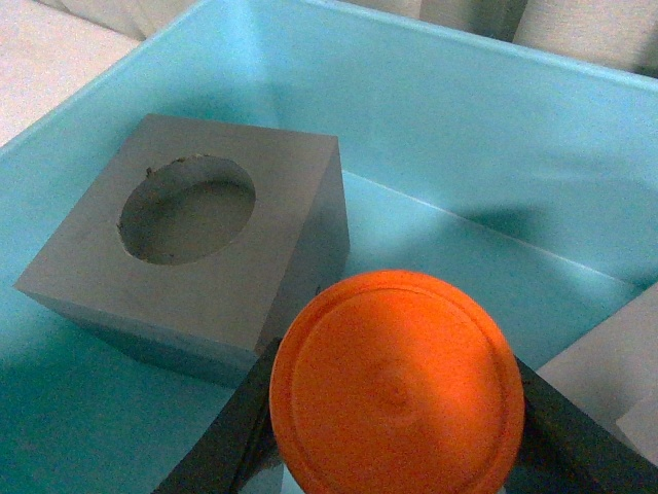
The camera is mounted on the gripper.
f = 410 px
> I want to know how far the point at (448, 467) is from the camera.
6.8 cm
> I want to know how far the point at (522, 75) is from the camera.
16.5 cm
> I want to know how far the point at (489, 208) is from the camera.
22.5 cm
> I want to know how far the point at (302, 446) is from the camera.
7.0 cm
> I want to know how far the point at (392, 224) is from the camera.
24.4 cm
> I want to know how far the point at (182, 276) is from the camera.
13.7 cm
